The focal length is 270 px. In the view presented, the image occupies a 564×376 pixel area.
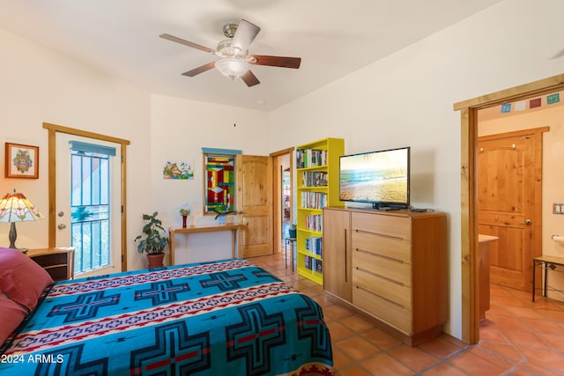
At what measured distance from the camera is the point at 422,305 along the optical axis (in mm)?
2227

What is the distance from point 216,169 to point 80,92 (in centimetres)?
220

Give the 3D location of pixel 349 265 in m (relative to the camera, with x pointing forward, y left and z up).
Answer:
(2.80, -0.71, -0.82)

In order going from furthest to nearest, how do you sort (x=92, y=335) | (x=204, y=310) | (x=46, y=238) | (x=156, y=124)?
(x=156, y=124)
(x=46, y=238)
(x=204, y=310)
(x=92, y=335)

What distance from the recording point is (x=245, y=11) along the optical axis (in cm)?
221

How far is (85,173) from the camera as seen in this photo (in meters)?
3.39

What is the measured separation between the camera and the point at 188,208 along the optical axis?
4.54 metres

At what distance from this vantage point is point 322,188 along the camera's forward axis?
3.57m

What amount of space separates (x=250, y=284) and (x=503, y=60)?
2.57 metres

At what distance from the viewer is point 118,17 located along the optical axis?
2.28m

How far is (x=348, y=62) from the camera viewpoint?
3.10 metres

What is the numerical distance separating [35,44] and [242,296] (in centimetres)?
333

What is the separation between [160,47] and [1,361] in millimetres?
2770

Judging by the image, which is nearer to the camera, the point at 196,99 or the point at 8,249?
the point at 8,249

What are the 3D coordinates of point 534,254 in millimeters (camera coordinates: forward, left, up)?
(3352, -3183, -844)

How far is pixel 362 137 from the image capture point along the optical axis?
3252 mm

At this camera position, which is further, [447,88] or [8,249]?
[447,88]

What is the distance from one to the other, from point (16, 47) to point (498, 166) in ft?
19.2

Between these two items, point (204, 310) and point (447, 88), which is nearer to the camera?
point (204, 310)

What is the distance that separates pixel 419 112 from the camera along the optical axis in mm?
2617

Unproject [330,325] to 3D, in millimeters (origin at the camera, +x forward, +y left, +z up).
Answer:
(2557, -470, -1322)

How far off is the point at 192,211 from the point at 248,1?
338 cm

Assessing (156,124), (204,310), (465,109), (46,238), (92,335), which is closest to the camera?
(92,335)
